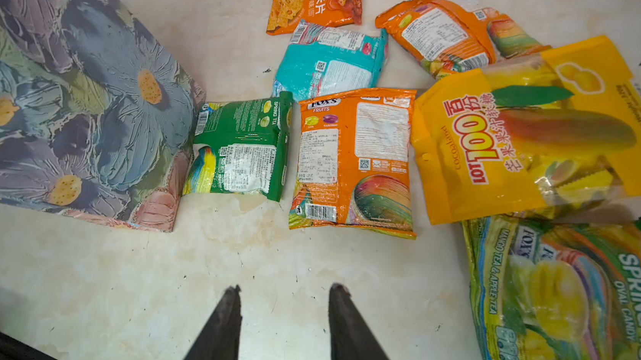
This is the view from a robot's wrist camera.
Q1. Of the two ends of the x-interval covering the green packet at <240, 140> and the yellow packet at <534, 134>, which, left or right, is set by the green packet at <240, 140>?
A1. Left

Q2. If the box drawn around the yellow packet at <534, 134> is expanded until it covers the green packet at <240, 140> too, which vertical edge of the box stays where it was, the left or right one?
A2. Right

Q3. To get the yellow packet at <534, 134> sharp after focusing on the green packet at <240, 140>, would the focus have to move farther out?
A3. No

